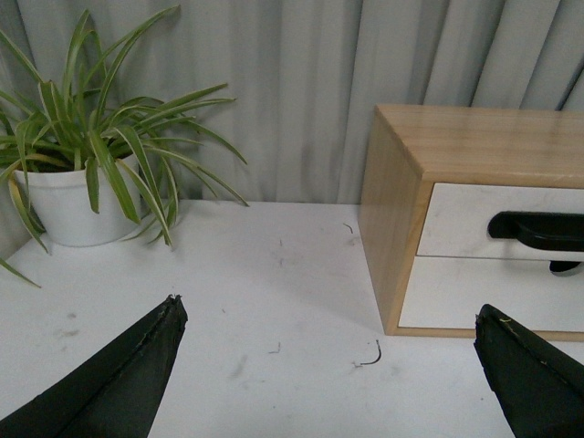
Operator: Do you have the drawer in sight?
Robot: Yes
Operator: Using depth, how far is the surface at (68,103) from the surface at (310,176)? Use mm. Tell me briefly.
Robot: Best guess: 395 millimetres.
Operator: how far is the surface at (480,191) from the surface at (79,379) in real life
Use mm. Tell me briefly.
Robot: About 340 millimetres, straight-line.
